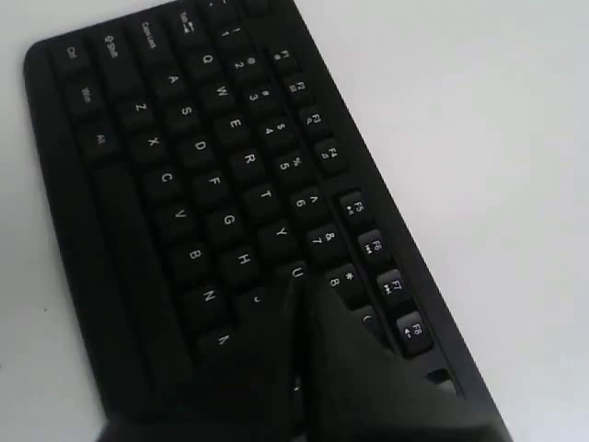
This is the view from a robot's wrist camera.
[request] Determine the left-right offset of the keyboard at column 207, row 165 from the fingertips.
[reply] It's 1.6 inches left.
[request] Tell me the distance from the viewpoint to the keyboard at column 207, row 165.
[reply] That's 8.2 inches.
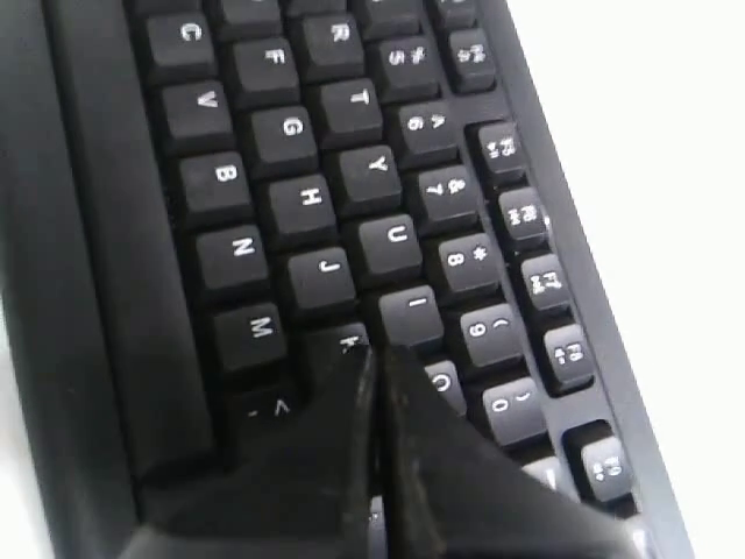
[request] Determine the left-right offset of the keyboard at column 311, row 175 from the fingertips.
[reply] It's 0.6 inches left.
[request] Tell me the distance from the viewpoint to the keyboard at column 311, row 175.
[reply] That's 5.7 inches.
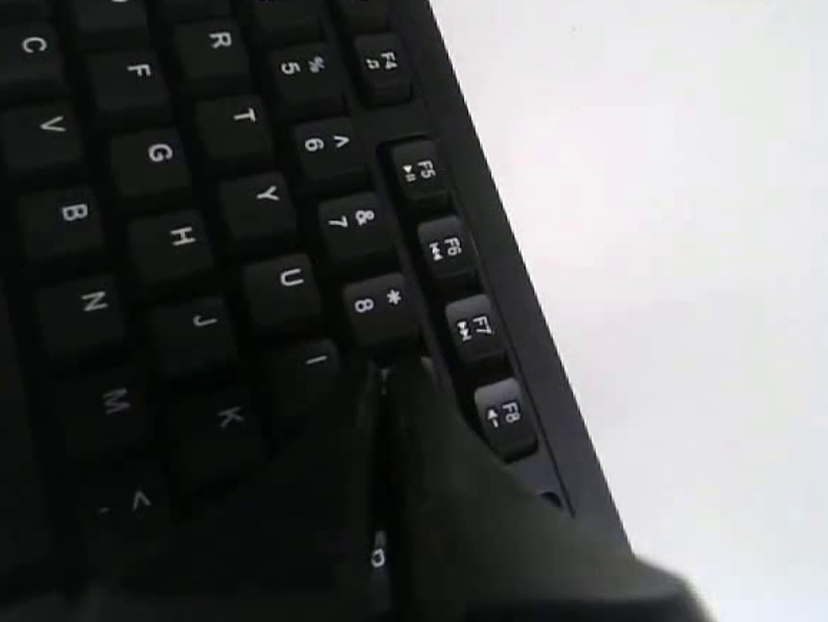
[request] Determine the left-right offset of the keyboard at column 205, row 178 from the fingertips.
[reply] It's 1.5 inches left.
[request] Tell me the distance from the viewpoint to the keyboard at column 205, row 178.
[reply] That's 5.9 inches.
